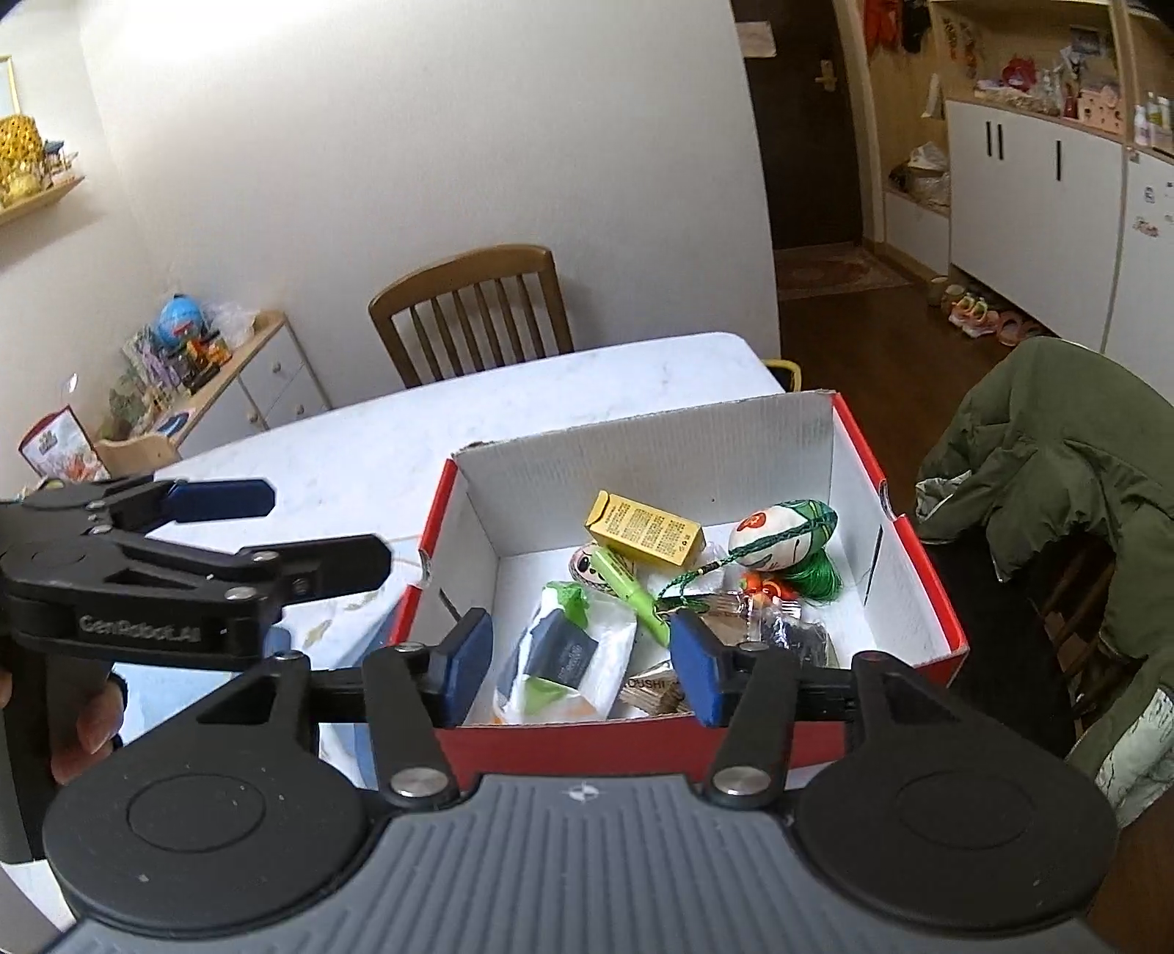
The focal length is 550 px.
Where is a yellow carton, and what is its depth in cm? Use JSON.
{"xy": [650, 534], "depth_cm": 35.1}
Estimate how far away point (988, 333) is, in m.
1.78
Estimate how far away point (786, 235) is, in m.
2.64
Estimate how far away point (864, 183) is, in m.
2.38
